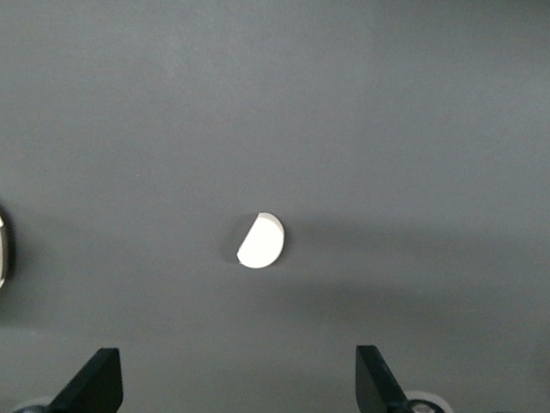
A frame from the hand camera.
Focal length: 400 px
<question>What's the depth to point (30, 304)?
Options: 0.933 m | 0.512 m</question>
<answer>0.512 m</answer>
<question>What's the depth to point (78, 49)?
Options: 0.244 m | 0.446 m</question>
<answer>0.446 m</answer>
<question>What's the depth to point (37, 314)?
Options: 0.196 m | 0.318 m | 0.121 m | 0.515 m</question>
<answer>0.515 m</answer>
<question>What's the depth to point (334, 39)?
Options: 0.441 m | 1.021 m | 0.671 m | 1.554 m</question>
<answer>0.441 m</answer>
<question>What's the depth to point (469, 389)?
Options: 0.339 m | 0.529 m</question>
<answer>0.529 m</answer>
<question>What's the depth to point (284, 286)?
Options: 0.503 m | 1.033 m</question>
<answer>0.503 m</answer>
